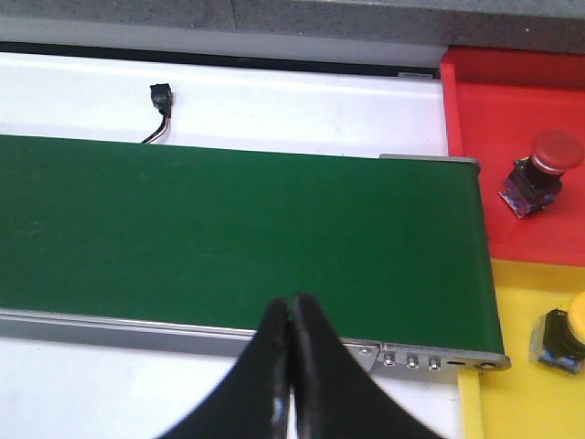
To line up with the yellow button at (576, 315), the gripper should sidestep right.
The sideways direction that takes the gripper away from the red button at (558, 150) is left.
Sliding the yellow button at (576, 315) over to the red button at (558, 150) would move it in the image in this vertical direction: up.
